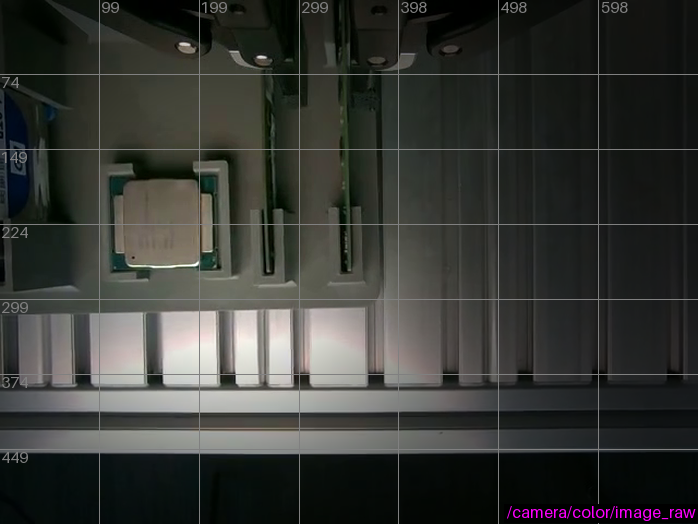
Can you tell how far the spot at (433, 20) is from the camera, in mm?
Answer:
Around 97 mm.
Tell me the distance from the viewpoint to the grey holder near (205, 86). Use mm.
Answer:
Around 219 mm.
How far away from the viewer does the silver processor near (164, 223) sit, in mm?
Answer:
Around 207 mm.
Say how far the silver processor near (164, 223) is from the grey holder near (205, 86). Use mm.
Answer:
Around 74 mm.
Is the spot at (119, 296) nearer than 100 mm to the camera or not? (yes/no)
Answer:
No.
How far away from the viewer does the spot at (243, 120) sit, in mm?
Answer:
Around 219 mm.
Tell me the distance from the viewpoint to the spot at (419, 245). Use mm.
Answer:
Around 227 mm.
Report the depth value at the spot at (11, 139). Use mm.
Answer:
Around 192 mm.
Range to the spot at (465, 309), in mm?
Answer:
Around 229 mm.
